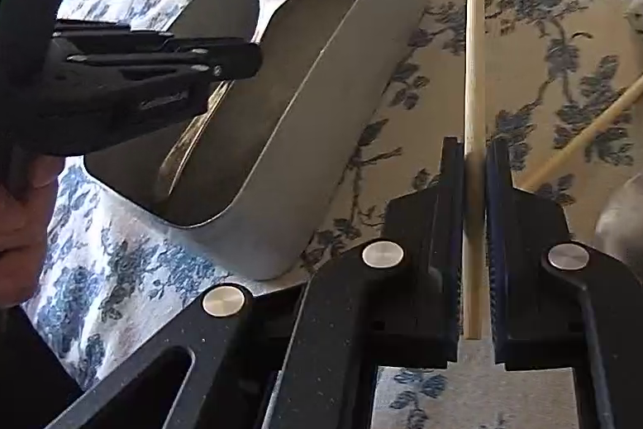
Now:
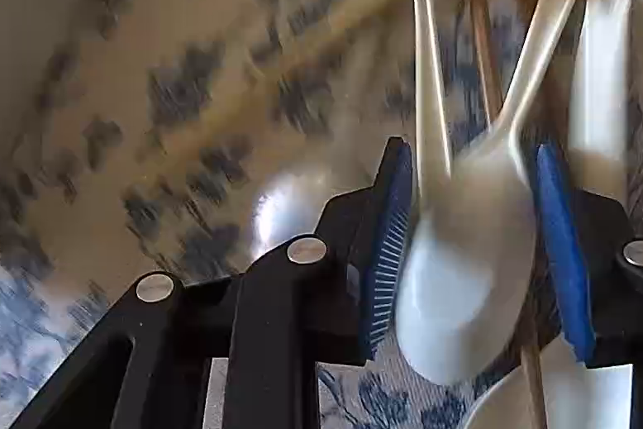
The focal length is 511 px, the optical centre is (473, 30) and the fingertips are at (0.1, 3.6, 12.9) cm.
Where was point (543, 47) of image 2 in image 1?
out of view
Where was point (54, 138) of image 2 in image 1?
[372, 189]
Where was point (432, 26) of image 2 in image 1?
out of view
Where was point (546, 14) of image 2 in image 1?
out of view
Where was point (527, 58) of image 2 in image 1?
out of view
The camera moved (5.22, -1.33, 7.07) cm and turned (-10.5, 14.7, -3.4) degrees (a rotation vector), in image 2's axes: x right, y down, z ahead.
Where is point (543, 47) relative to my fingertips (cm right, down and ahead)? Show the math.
Same point in image 1: out of view, so can't triangulate
Depth by eye ≈ 15.4 cm
Right of the camera = (x - centre x) × depth / focal length = (543 - 473) × 15.4 / 511 = 2.1 cm
Down from the camera = (y - centre y) × depth / focal length = (47 - 30) × 15.4 / 511 = 0.5 cm
Offset = (right, down, depth) - fingertips = (2.1, 0.5, 15.4) - (0.1, 3.6, 12.9) = (2.0, -3.1, 2.5) cm
Would closing now pinch that exact spot? no
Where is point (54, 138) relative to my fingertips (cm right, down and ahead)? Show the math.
Same point in image 1: (372, 189)
Lens distortion: too large to triangulate
Depth by eye ≈ 13.9 cm
Right of the camera ≈ -15.6 cm
Down from the camera ≈ 4.0 cm
Offset = (right, down, depth) - fingertips = (-15.6, 4.0, 13.9) - (0.1, 3.6, 12.9) = (-15.7, 0.4, 1.0) cm
Would closing now pinch that exact spot? no
